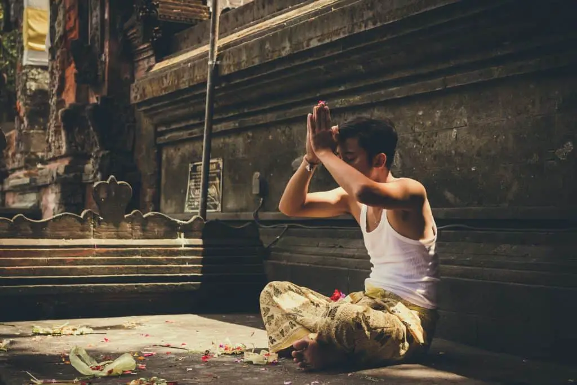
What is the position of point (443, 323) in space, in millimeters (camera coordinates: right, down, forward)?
(1107, 936, 5812)

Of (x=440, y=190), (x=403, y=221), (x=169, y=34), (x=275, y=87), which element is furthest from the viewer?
(x=169, y=34)

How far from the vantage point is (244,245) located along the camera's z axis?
8023 mm

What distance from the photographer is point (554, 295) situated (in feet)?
16.5

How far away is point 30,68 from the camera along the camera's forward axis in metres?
16.3

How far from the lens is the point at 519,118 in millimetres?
5707

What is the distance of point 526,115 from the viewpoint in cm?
565

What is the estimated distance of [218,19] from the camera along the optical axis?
30.5ft

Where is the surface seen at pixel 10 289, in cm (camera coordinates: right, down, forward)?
(-235, 82, 688)

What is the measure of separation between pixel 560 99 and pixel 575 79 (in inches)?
6.7

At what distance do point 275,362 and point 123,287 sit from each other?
298 centimetres

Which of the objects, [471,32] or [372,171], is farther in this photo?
[471,32]

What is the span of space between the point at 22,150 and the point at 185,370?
12.7 m

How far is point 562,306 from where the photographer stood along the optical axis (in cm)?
496

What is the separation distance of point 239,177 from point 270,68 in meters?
1.52

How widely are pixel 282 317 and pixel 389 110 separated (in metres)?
2.90

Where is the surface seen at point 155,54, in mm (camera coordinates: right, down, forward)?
(-1821, -1878, 11133)

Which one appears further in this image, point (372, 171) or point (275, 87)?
point (275, 87)

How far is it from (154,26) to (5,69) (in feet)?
36.3

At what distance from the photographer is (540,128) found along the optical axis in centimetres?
554

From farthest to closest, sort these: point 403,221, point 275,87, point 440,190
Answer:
point 275,87
point 440,190
point 403,221

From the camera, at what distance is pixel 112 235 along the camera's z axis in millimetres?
7418

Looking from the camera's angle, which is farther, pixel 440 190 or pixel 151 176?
pixel 151 176
